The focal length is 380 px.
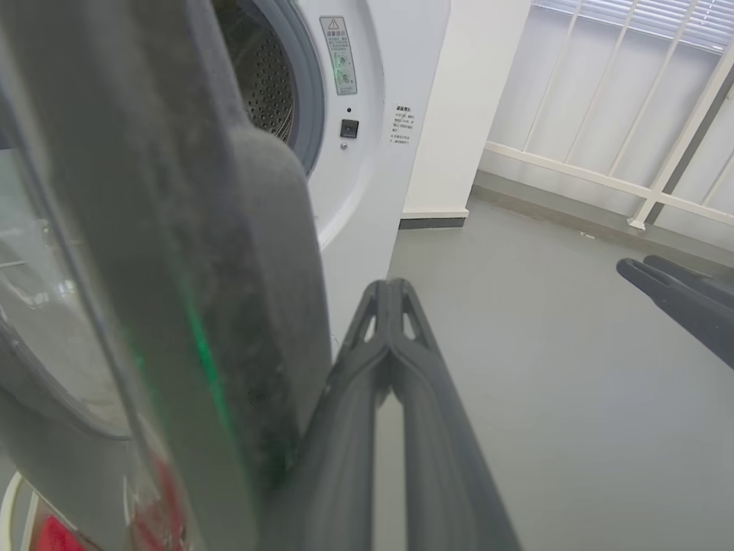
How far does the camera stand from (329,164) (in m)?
0.494

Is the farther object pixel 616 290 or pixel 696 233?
pixel 696 233

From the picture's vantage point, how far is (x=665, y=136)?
143.6 centimetres

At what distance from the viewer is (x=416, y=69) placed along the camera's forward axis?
43.9 centimetres

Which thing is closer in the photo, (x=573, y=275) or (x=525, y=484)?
(x=525, y=484)

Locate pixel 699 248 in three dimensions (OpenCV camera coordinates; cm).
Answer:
(153.1, -12.3, 156.1)

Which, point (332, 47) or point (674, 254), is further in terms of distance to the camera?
point (674, 254)

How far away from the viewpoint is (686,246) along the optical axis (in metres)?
1.559

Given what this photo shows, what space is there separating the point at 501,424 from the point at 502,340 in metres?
0.257

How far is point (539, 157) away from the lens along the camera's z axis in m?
1.761

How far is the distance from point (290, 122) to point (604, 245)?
1575 millimetres

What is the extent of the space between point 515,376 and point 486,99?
88.7 cm

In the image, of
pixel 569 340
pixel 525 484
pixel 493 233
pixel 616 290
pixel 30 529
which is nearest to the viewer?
pixel 30 529

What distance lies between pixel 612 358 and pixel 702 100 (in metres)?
1.174

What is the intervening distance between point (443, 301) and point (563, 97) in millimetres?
1231

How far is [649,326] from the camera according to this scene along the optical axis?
1.076m

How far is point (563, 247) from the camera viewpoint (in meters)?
1.456

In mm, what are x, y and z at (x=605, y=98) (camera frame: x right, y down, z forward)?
(1027, -767, 1493)

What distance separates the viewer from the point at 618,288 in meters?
1.258

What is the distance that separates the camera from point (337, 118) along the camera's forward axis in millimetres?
463

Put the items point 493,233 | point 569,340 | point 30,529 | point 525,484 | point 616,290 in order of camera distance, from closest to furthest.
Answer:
1. point 30,529
2. point 525,484
3. point 569,340
4. point 616,290
5. point 493,233

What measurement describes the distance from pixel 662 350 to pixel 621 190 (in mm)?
964

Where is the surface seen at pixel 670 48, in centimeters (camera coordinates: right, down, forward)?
(117.1, -88.1, 128.2)
